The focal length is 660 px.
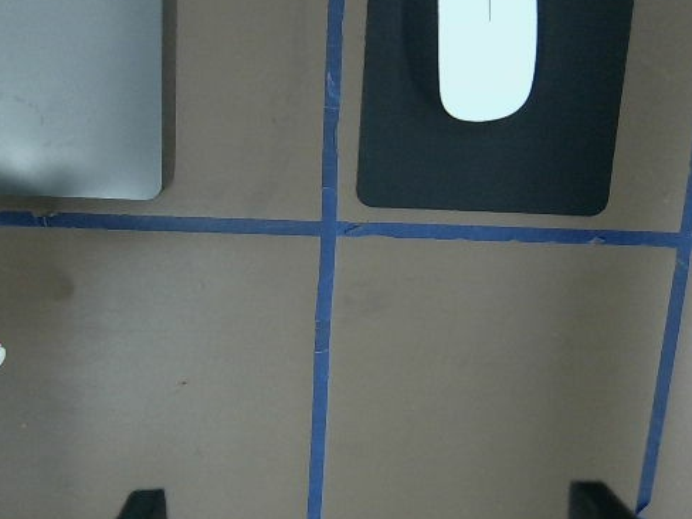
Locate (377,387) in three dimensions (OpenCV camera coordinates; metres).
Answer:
(0.022, 0.088, 0.456)

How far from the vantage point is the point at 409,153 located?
42.4 centimetres

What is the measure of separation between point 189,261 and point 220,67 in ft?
0.410

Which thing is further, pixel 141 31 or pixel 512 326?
pixel 512 326

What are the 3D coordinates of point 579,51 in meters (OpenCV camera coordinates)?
(0.145, -0.130, 0.420)

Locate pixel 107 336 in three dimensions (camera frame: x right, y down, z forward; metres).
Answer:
(-0.160, 0.052, 0.435)

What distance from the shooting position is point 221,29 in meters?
0.401

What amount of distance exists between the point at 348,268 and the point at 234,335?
0.291 feet

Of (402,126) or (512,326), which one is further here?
(512,326)

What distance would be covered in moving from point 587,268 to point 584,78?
123mm

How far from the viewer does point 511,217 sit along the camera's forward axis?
438mm

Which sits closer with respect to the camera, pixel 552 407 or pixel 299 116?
pixel 299 116

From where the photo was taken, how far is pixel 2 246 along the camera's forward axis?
1.371 feet

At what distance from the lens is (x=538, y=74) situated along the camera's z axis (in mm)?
421

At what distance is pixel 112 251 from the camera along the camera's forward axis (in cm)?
42.4

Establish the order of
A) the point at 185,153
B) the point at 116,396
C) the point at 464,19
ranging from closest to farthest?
the point at 464,19
the point at 185,153
the point at 116,396

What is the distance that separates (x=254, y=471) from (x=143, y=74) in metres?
0.276

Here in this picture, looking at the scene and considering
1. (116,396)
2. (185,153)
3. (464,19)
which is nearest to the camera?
(464,19)

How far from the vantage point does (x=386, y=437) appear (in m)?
0.463

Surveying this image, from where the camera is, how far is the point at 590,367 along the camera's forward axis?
0.463m

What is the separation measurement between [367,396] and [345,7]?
25.4 centimetres

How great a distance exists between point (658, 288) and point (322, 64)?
26.9cm

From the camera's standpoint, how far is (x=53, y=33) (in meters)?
0.388
